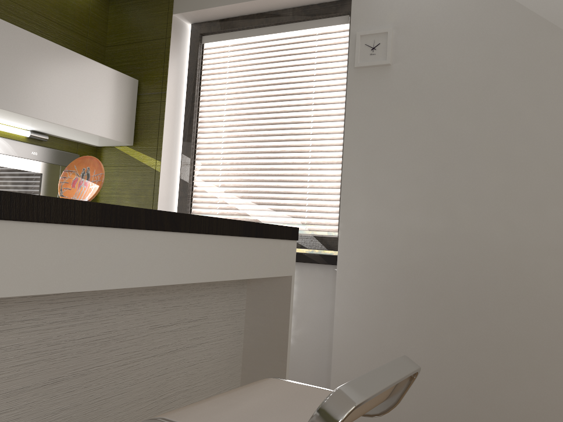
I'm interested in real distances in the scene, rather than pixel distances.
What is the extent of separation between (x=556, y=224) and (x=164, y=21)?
2.58 metres

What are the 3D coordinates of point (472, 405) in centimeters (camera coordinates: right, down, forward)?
(83, 84, 223)

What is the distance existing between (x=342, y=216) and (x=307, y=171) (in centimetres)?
1046

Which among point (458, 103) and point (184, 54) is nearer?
point (458, 103)

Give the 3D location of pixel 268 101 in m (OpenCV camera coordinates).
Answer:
(-0.08, -0.67, 3.16)

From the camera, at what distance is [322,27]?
9.90 ft

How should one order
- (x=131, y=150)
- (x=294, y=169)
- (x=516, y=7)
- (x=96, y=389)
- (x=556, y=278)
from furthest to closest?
(x=131, y=150), (x=294, y=169), (x=516, y=7), (x=556, y=278), (x=96, y=389)

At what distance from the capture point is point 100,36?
138 inches

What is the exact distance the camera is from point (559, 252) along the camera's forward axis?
213 cm

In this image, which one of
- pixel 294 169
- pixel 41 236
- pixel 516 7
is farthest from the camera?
pixel 294 169

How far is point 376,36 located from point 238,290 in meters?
1.42

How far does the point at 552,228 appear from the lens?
2.15m

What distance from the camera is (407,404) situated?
2356 millimetres

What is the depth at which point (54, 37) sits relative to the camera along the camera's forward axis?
317 centimetres

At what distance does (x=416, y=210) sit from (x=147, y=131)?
1.82 metres

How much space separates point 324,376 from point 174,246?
1.56 m

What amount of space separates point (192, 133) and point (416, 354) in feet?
6.36

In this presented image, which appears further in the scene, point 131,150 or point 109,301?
point 131,150

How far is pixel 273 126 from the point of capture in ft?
41.4

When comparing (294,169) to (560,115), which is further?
(294,169)

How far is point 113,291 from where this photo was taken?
4.85 feet

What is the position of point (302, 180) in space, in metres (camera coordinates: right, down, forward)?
(0.12, -0.18, 3.02)

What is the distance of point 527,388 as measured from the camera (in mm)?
2146
